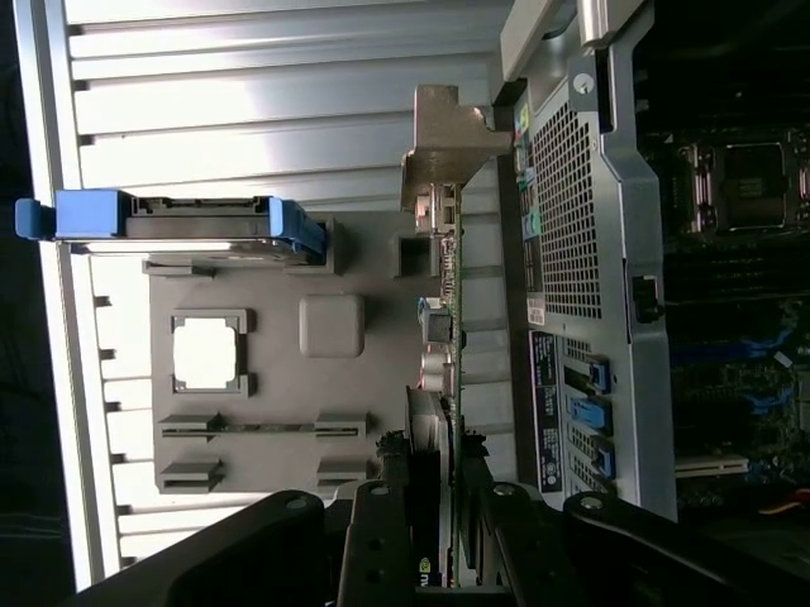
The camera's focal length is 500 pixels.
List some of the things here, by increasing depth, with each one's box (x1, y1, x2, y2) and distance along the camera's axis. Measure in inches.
- gray metal computer case: [514, 6, 676, 517]; 9.3 in
- black motherboard: [634, 0, 810, 513]; 13.7 in

